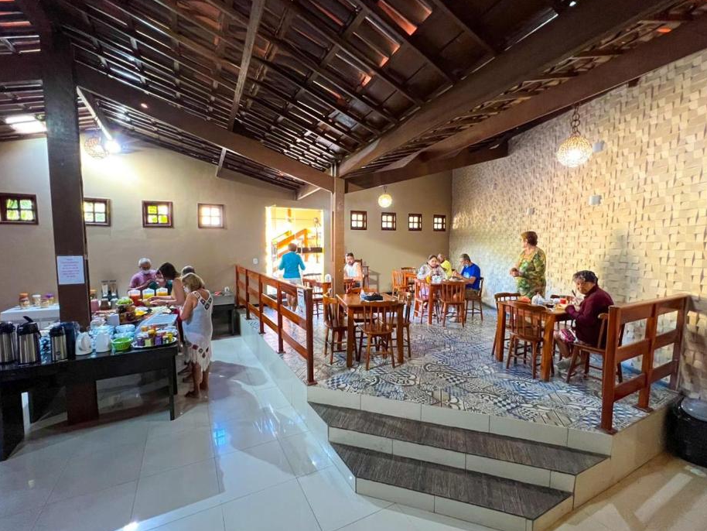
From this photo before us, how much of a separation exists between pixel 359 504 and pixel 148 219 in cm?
674

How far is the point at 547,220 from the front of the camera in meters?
5.62

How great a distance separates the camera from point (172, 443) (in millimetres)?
2879

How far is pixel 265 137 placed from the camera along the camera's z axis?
5.12 meters

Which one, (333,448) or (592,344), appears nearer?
(333,448)

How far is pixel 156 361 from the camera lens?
123 inches

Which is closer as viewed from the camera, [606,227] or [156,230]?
[606,227]

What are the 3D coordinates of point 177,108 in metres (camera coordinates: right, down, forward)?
(-2.32, -2.06, 3.90)

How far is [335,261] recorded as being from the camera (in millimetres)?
4954

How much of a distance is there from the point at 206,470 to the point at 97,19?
4.25 m

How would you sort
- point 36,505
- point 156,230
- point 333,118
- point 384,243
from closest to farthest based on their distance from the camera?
point 36,505
point 333,118
point 156,230
point 384,243

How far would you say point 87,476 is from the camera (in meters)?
2.42

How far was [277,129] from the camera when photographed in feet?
15.4

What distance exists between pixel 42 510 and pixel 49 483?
318 mm

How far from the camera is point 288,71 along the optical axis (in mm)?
3182

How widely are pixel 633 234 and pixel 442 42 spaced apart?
138 inches

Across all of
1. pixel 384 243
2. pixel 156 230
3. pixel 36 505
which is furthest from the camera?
pixel 384 243

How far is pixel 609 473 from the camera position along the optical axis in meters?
2.49

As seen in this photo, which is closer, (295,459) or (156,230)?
(295,459)

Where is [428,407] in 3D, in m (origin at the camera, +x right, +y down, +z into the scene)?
(0.68, 1.31, 2.80)

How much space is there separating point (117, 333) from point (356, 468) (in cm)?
298

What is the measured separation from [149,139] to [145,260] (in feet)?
8.64

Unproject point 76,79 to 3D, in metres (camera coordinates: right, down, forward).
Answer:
(-3.01, -2.02, 3.19)
